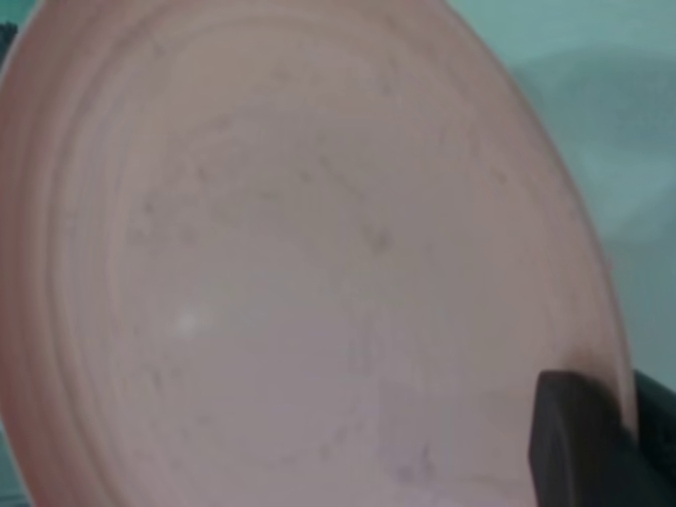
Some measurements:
So how far away from us is the pink plate at x=296, y=274 in this picture?
15.4 cm

Give me the depth of the spot at x=274, y=148.
15.1 cm

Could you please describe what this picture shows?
A close-up, slightly blurry view shows a pale pink plate with faint dark marks filling most of the frame, with a dark gripper finger at its lower-right edge and a blue-green surface behind it.

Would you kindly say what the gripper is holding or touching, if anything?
The rim of a pink plate

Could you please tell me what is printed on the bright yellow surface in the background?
The background surface is actually a pale blue-green rather than bright yellow, and no print can be seen on it.

Which lies at the greater depth: the spot at x=96, y=254 or the spot at x=339, y=76?
The spot at x=96, y=254

